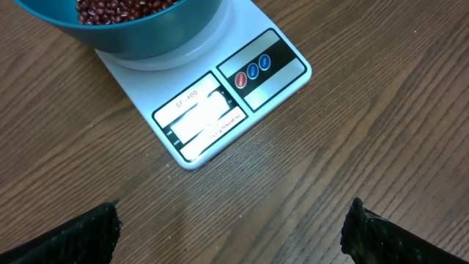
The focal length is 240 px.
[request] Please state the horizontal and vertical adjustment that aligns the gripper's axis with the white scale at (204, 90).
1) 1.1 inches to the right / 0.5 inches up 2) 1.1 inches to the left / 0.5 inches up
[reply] 2
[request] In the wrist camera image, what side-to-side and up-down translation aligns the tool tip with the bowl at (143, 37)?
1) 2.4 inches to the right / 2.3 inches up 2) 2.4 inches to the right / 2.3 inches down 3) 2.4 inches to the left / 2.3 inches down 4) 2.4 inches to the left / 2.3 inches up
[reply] 4
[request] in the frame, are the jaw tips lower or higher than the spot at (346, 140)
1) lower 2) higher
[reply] 1
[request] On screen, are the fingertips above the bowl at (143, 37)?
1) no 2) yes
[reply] 1
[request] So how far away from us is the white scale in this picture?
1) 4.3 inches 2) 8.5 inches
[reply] 2
